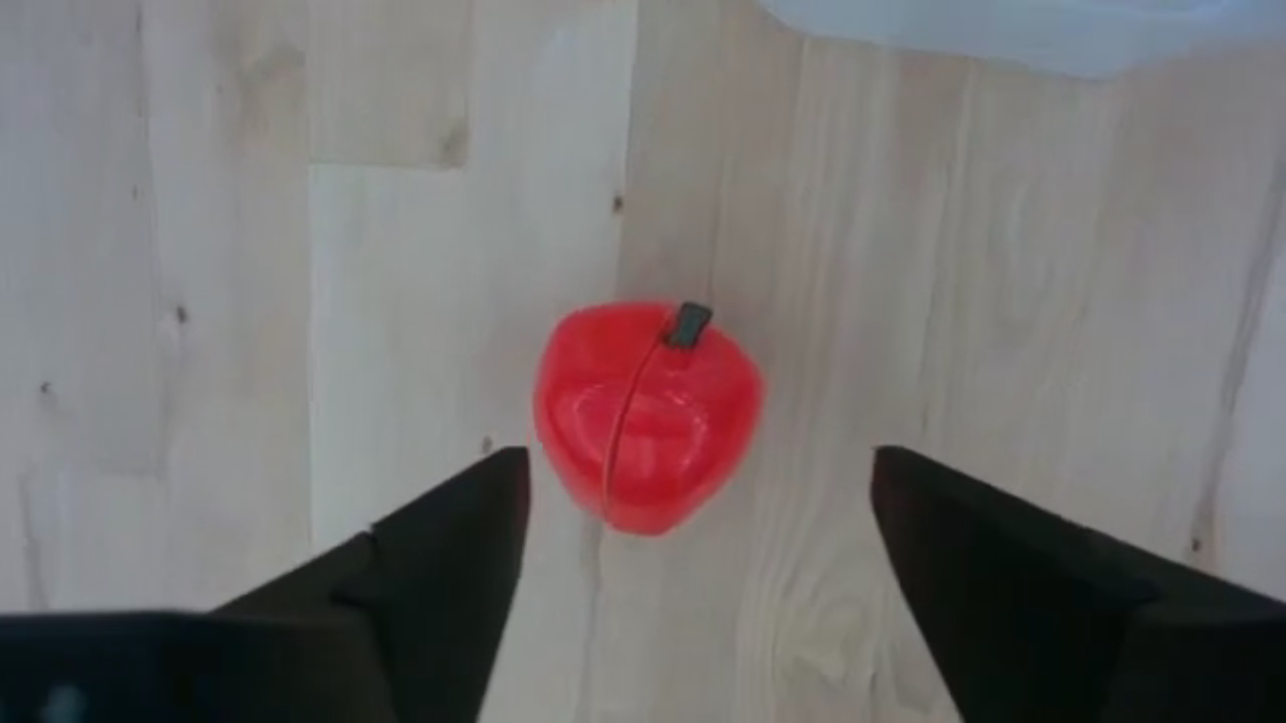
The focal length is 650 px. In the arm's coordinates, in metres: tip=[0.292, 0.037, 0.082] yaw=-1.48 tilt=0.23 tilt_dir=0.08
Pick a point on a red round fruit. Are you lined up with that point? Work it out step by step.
Red round fruit: at (648, 414)
Where the gripper would land: (692, 425)
Offset right in the picture ≈ -0.011 m
Offset up in the picture ≈ 0.003 m
Picture right, in the arm's axes = (cos(yaw), sin(yaw)) = (cos(-1.48), sin(-1.48)) = (0.091, -0.996)
Picture up, in the arm's axes = (-sin(yaw), cos(yaw)) = (0.996, 0.091)
Move = offset right * picture right + offset up * picture up = -0.011 * (0.091, -0.996) + 0.003 * (0.996, 0.091) = (0.002, 0.011) m
Goal = tip + move = (0.292, 0.037) + (0.002, 0.011) = (0.294, 0.048) m
Length of the move = sqrt(0.002^2 + 0.011^2) = 0.011 m
Lined up (within 0.02 m)? 0.011 < 0.02, so yes
